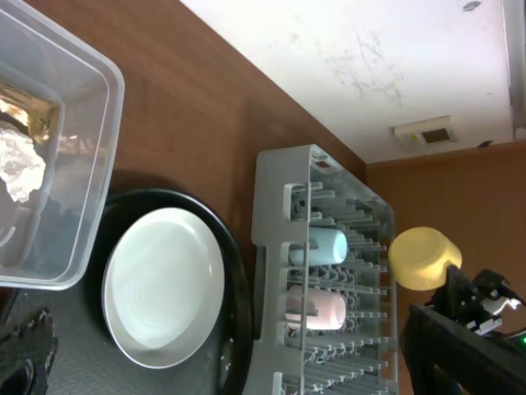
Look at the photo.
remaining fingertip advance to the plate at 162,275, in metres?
Around 0.286 metres forward.
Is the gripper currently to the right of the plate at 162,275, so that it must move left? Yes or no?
yes
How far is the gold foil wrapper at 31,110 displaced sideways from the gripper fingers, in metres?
Estimate: 0.175 metres left.
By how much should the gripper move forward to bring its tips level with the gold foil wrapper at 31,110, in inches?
That'd be 9.5 inches.
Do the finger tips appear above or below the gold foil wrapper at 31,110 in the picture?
The finger tips appear below the gold foil wrapper at 31,110 in the picture.
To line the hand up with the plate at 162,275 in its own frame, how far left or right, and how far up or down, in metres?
It's 0.085 metres left and 0.211 metres down in the gripper's frame.
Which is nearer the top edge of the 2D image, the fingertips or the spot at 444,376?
The fingertips are nearer the top of the 2D image than the spot at 444,376.
